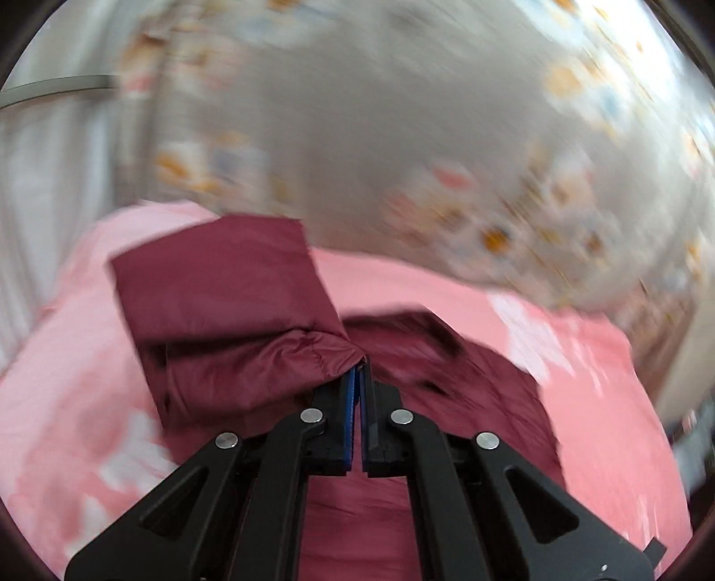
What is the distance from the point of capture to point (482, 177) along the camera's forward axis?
0.447 meters

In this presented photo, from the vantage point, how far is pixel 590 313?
0.603m

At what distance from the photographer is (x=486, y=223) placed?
0.525m

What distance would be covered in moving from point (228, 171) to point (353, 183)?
10.80 inches

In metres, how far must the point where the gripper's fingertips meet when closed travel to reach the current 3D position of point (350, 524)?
0.216

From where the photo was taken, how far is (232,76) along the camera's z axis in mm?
353

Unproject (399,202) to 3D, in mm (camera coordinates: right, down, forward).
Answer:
(81, -168, 508)

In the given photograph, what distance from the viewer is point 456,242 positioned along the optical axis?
22.58 inches

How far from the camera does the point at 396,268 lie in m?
0.622

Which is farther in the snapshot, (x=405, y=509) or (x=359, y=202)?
(x=359, y=202)

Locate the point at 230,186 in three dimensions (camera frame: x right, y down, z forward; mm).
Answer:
(-281, -227, 528)

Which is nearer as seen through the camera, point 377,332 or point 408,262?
point 377,332

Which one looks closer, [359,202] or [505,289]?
[359,202]

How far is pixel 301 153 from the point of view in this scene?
46.1cm

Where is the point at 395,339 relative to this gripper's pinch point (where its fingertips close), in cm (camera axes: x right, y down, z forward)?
(6.5, 5.1, 33.5)

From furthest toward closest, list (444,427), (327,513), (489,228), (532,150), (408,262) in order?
(408,262)
(489,228)
(532,150)
(444,427)
(327,513)

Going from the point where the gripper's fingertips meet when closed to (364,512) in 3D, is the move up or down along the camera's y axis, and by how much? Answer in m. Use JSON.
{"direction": "down", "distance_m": 0.198}

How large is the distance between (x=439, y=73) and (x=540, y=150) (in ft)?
0.786

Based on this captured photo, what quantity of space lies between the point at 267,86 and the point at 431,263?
52.0cm

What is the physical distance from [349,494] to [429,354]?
0.915ft

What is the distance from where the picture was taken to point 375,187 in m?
0.491

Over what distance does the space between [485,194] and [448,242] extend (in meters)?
0.142

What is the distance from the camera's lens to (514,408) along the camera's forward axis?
0.363m

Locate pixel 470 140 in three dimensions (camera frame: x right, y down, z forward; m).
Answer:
(0.196, -0.260, 0.397)

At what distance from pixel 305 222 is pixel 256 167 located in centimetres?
16.4

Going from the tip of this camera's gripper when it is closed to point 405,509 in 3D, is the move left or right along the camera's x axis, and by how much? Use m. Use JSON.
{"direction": "right", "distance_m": 0.052}

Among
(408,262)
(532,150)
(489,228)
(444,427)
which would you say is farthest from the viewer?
(408,262)
